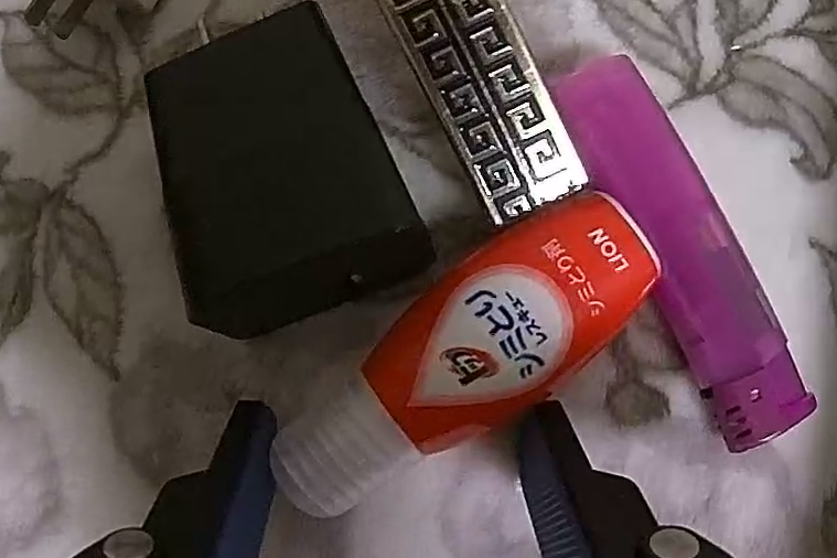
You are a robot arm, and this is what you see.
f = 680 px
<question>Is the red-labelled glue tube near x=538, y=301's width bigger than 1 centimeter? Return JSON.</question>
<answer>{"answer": true}</answer>
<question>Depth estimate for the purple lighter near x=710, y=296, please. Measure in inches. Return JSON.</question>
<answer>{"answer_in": 4.4}</answer>
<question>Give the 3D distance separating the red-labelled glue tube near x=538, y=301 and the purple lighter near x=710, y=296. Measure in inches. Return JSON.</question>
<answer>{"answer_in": 1.4}</answer>
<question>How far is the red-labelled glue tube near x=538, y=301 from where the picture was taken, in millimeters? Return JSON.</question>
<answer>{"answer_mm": 103}</answer>
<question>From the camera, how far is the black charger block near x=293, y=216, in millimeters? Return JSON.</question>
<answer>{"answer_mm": 108}</answer>
